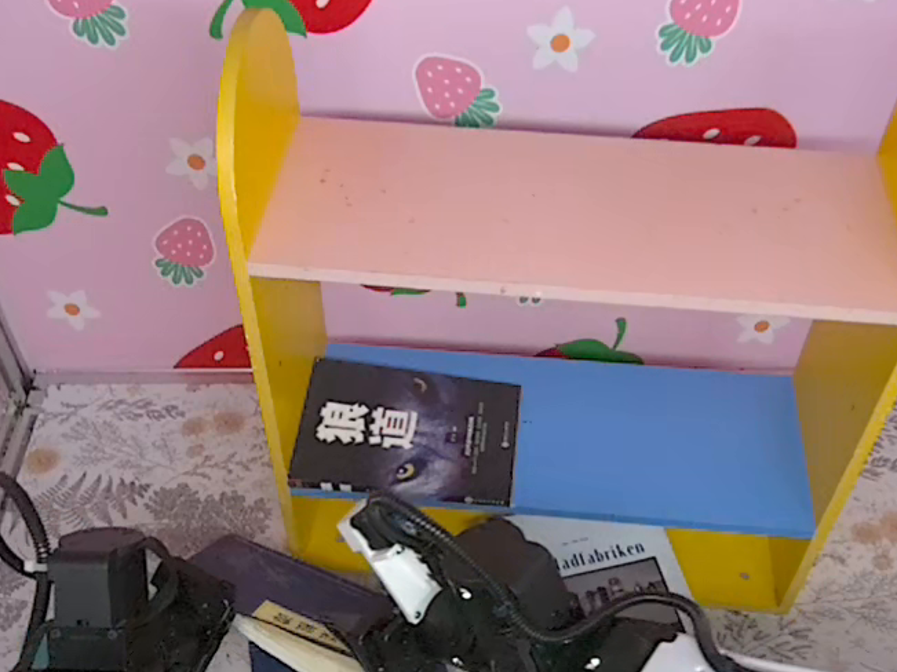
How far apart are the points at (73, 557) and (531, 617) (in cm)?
30.0
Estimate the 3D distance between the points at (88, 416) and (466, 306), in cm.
47.2
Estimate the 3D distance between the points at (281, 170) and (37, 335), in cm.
53.9
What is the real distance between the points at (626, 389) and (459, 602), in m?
0.448
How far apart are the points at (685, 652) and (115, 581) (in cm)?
37.3
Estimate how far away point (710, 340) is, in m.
1.243
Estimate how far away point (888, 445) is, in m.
1.179
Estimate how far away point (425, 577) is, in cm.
71.5
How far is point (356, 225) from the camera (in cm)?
78.4
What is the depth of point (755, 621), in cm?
102.7
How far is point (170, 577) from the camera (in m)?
0.781
